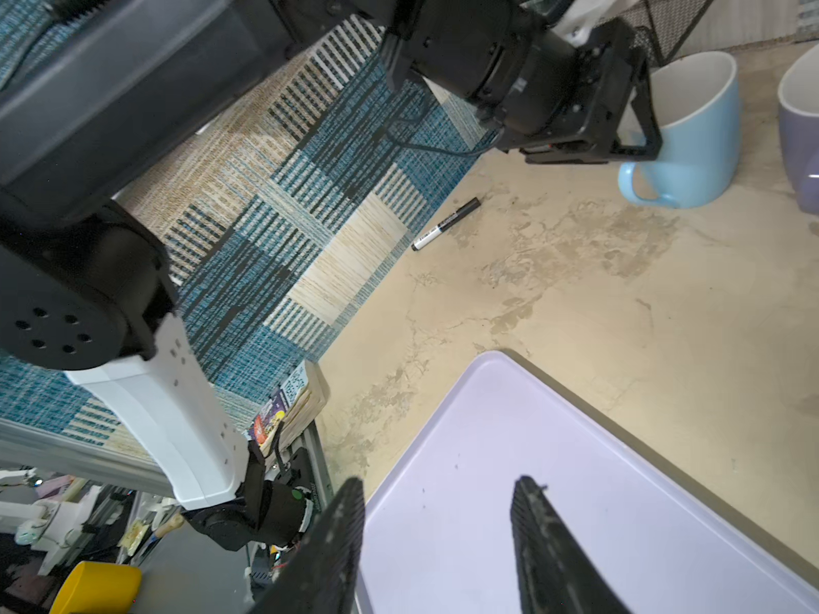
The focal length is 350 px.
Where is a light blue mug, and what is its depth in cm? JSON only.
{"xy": [694, 86], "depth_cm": 31.1}
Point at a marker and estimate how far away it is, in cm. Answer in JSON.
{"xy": [472, 203], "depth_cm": 58.6}
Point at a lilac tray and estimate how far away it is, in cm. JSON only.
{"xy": [674, 559], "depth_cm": 22.1}
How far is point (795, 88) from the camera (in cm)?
25.1
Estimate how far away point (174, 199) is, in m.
0.543
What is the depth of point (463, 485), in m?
0.339
